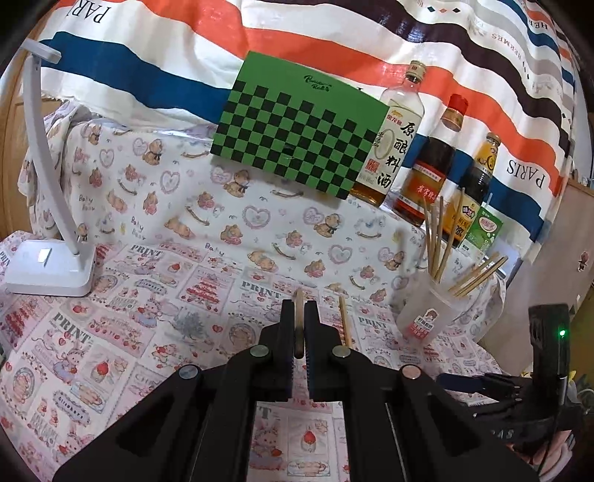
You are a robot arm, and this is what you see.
Is pixel 348,312 in excess of 40 cm from the lens? Write 1 for yes and 0 for no.

0

How far is pixel 204,87 away from pixel 209,323?

It comes to 30.6 cm.

Which is closer: pixel 459,176, pixel 286,136?

Closer: pixel 286,136

Along the viewing direction, how far away is pixel 391,312?

37.0 cm from the camera.

What's the distance from my viewpoint to pixel 209,323?

Close to 21.2 cm.

Give me the depth of pixel 204,87.

It's roughly 24.2 cm from the lens.

How far is pixel 225,186 from where the picture was taken?

27.5 cm, roughly.

